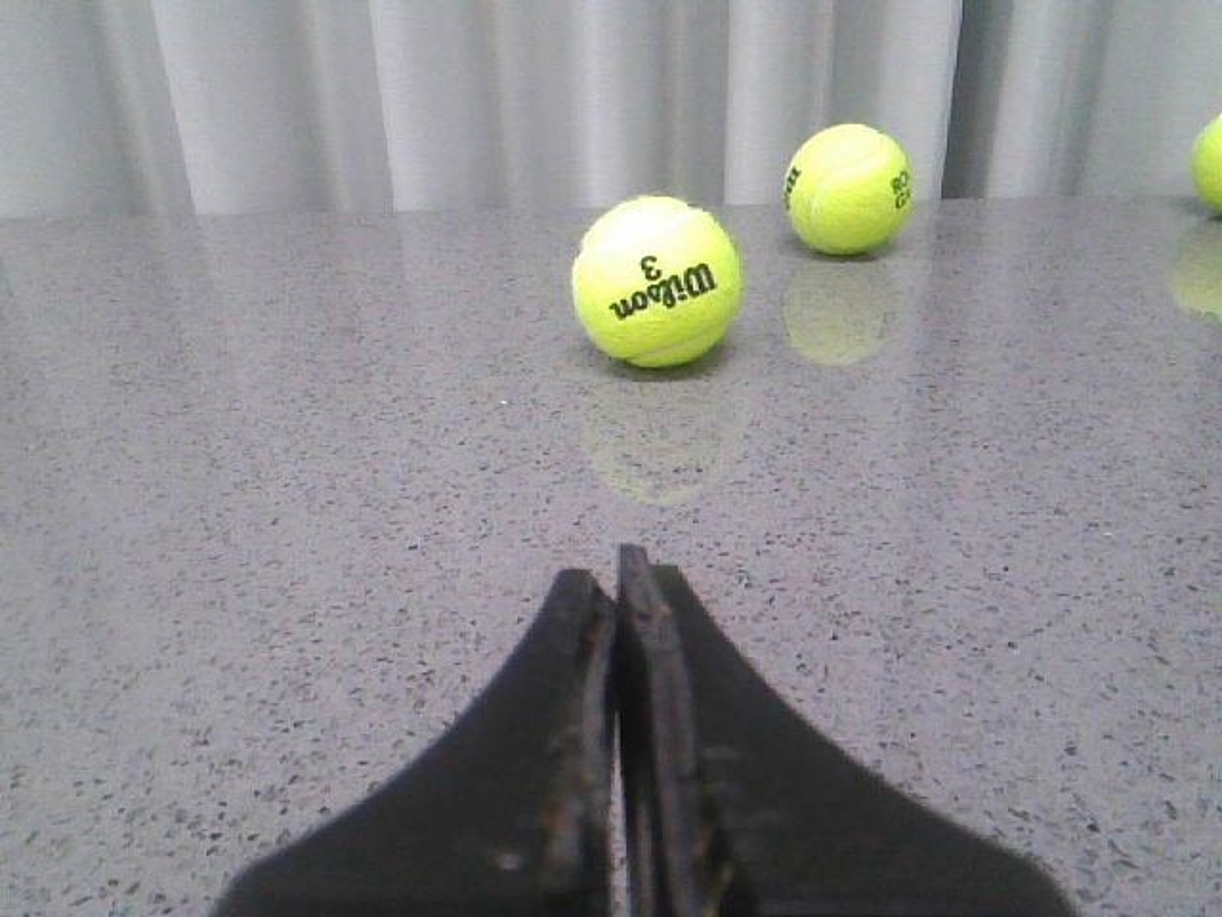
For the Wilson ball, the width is 67 mm.
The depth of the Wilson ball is 356 mm.
